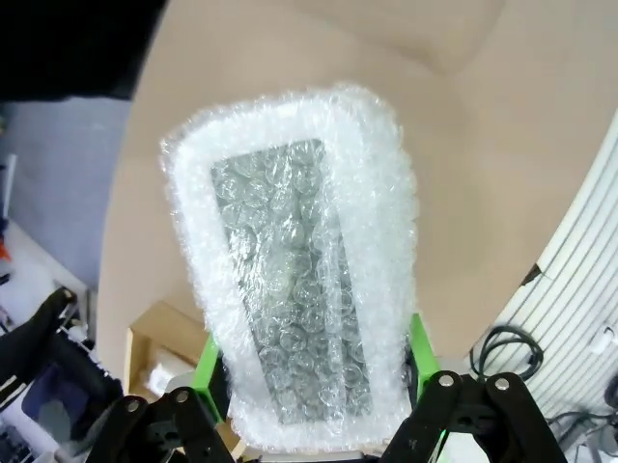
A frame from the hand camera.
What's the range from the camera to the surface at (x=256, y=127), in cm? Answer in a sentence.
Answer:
The surface at (x=256, y=127) is at a depth of 11.0 cm.
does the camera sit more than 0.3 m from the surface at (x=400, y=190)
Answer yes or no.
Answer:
No.
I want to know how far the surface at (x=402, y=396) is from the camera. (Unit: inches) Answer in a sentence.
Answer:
The range from the camera to the surface at (x=402, y=396) is 4.9 in.
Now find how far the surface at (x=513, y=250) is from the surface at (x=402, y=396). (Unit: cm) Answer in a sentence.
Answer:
The surface at (x=513, y=250) lies at a distance from the surface at (x=402, y=396) of about 35.2 cm.
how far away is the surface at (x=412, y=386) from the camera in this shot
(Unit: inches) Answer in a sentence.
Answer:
The z-distance from the camera to the surface at (x=412, y=386) is 4.6 in.
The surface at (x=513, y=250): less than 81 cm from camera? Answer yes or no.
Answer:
Yes.
